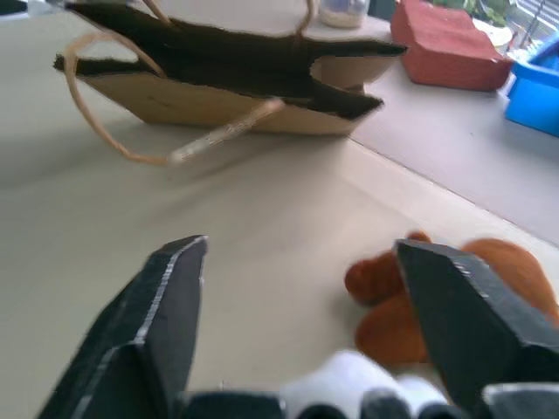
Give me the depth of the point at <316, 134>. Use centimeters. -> It's 31.3 centimeters away.
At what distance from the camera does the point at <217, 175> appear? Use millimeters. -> The camera is 257 millimeters from the point at <217, 175>.
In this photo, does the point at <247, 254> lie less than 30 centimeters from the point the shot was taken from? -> yes
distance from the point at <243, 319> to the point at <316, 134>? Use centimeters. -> Just about 19.3 centimeters.
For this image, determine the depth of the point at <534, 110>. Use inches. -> The camera is 13.5 inches from the point at <534, 110>.
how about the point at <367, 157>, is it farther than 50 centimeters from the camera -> no
